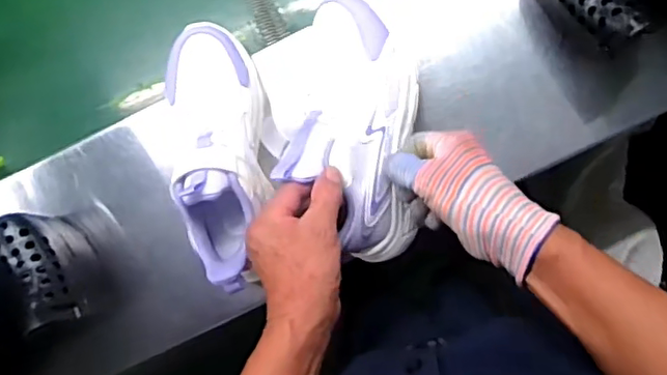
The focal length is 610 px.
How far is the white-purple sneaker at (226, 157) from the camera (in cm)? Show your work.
Opposite edges: (211, 22), (226, 290)
True size across the line of sight ≈ 25.0 cm
Size in pixels = √((226 - 211)² + (290 - 22)²) = 268 px
Distance from the camera = focal length · true size / size in pixels = 610 · 25.0 / 268 = 56.9 cm
